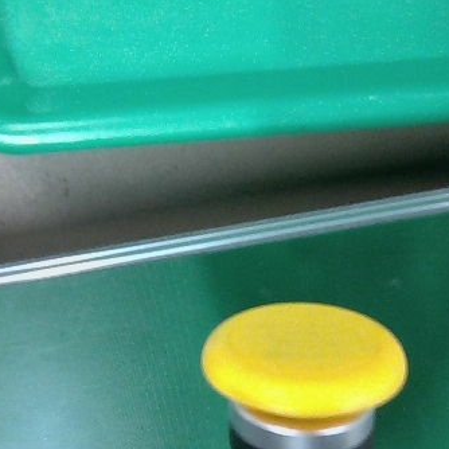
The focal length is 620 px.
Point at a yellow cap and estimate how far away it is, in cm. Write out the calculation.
Location: (300, 360)
Endpoints: (202, 361), (406, 361)
Apparent span = 406 - 202 = 204 px
True span ≈ 4.5 cm
Distance from the camera = focal length · true span / apparent span = 620 · 4.5 / 204 = 13.7 cm
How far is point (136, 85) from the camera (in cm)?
21.3
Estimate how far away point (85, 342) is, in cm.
17.6
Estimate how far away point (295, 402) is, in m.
0.125
